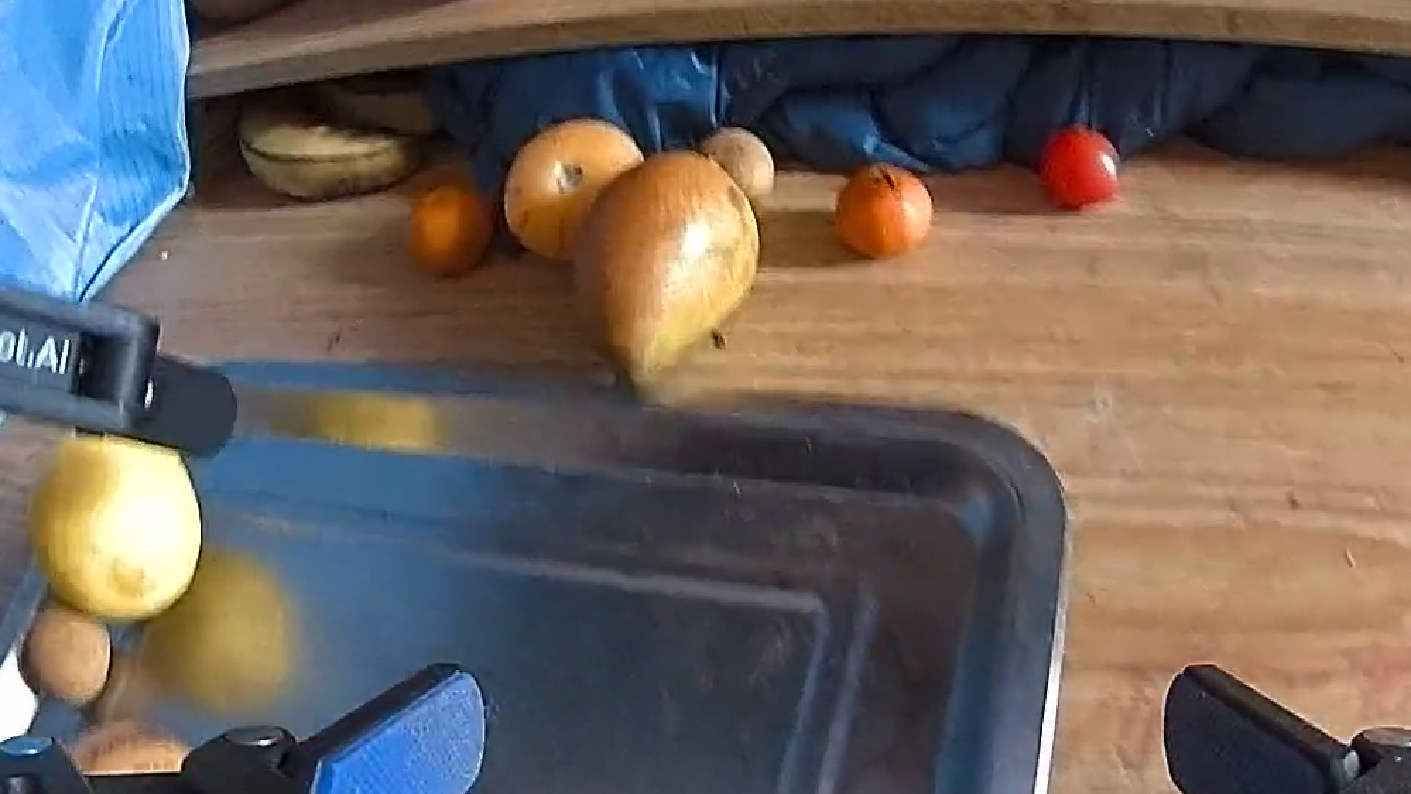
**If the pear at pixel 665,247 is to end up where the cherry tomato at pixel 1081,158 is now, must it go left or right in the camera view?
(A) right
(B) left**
A

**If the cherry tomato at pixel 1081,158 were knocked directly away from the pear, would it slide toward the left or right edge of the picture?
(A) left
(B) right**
B

